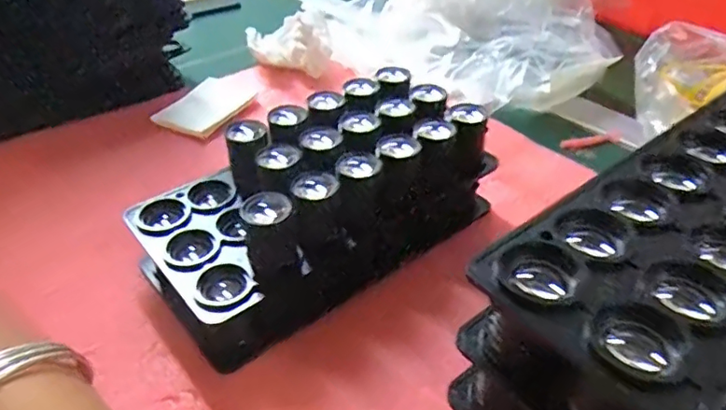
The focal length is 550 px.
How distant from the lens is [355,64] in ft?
1.688

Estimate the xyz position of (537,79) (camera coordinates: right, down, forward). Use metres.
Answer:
(0.145, -0.104, 0.460)

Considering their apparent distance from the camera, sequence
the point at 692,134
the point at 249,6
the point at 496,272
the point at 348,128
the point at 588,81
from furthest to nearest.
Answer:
the point at 249,6 → the point at 588,81 → the point at 348,128 → the point at 692,134 → the point at 496,272

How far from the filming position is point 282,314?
0.267m

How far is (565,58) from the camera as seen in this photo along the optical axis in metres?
0.456

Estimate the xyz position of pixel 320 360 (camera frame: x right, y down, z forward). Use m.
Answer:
(-0.020, 0.074, 0.262)

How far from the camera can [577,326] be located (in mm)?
155

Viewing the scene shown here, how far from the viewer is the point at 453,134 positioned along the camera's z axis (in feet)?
0.977

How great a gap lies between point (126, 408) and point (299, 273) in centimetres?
9.5

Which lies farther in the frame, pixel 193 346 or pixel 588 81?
pixel 588 81

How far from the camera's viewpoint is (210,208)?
29.6cm

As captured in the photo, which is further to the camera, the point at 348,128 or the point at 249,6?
the point at 249,6

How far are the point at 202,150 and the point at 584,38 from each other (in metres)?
0.328

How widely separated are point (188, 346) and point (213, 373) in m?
0.020

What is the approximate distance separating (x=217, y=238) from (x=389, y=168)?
93 millimetres

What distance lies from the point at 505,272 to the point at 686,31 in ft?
1.061

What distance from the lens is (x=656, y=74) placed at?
39.3 cm

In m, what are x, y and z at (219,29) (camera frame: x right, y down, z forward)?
(-0.159, -0.194, 0.610)

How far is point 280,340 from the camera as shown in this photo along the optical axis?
0.880 feet

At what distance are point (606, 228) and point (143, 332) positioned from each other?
221 millimetres

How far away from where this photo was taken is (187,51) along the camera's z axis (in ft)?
1.679

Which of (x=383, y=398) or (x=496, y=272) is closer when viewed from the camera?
(x=496, y=272)

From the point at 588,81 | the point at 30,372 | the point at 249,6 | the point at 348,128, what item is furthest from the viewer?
the point at 249,6
